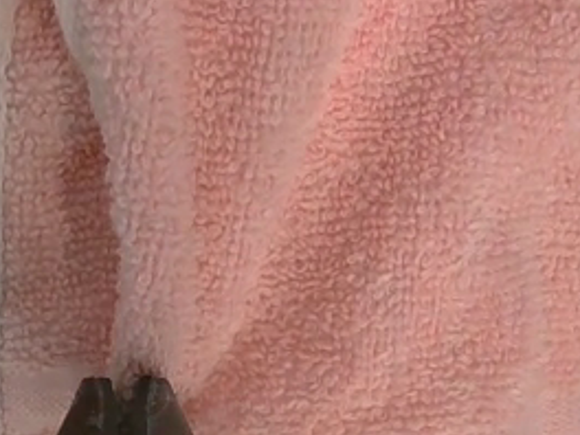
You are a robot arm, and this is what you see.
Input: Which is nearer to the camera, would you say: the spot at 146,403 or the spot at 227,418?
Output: The spot at 146,403
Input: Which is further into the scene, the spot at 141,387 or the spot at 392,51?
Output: The spot at 392,51
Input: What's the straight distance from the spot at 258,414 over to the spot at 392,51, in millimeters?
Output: 73 mm
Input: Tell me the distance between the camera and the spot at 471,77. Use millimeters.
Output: 165 mm
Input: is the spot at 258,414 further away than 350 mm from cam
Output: No
